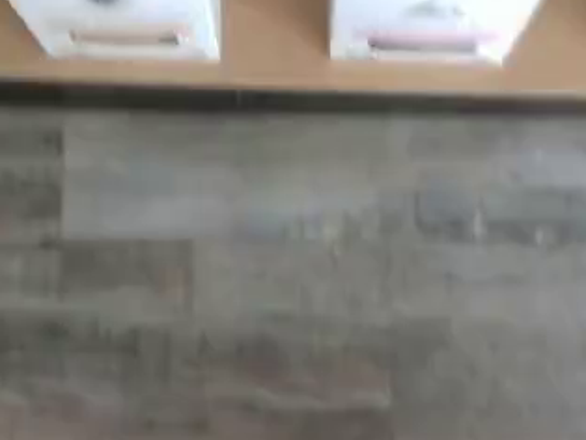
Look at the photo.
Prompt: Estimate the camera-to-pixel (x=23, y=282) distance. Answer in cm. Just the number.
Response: 83.1

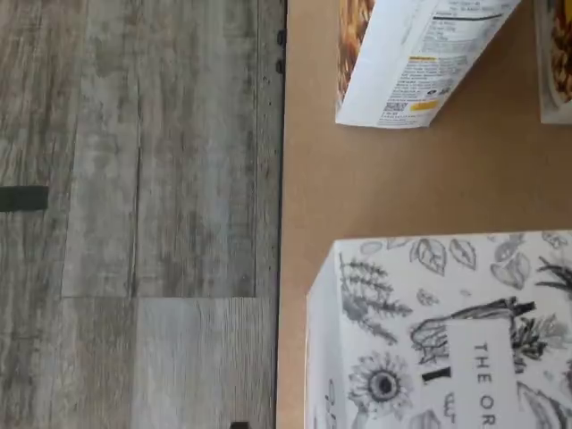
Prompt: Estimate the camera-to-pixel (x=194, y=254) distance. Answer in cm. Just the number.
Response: 38.8

